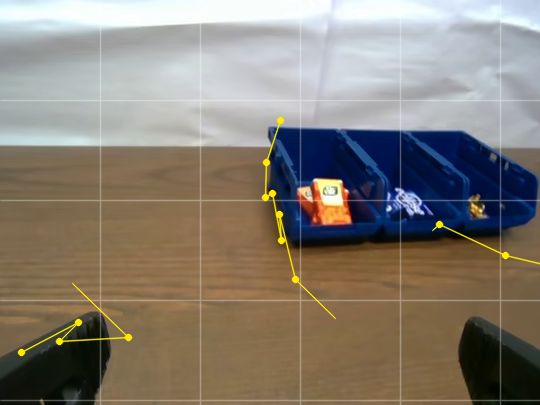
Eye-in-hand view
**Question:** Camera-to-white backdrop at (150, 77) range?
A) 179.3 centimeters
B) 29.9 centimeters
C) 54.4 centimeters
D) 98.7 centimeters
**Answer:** C

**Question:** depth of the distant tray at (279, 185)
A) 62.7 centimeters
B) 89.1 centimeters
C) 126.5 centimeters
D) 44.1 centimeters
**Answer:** D

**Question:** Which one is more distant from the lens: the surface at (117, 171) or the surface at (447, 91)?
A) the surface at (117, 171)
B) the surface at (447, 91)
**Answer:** B

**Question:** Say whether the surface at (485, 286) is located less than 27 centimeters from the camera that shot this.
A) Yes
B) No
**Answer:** B

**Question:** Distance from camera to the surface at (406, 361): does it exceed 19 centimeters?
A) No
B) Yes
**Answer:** B

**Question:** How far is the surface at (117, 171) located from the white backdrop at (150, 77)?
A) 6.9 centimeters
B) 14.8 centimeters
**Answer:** B

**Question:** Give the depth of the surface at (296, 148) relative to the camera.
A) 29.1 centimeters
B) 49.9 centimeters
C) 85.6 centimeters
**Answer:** B

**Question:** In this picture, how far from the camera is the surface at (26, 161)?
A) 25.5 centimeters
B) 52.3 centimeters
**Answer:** B

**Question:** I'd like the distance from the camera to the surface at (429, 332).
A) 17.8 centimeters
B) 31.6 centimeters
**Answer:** B

